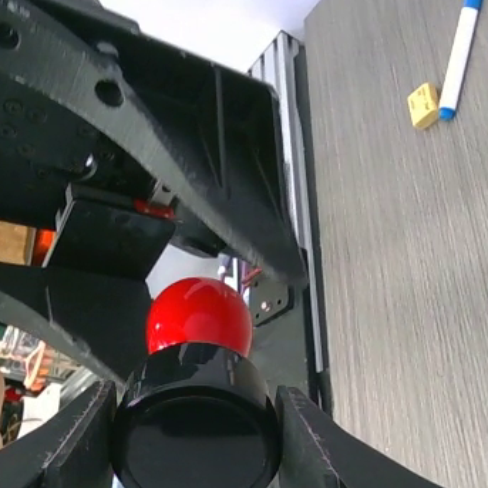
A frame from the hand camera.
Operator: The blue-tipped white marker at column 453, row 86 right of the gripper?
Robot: Yes.
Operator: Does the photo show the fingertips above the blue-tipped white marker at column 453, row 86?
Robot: No.
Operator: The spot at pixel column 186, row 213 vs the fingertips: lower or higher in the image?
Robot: The spot at pixel column 186, row 213 is higher in the image.
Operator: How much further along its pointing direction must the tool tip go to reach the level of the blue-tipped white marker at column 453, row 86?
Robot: The blue-tipped white marker at column 453, row 86 is 359 mm ahead.
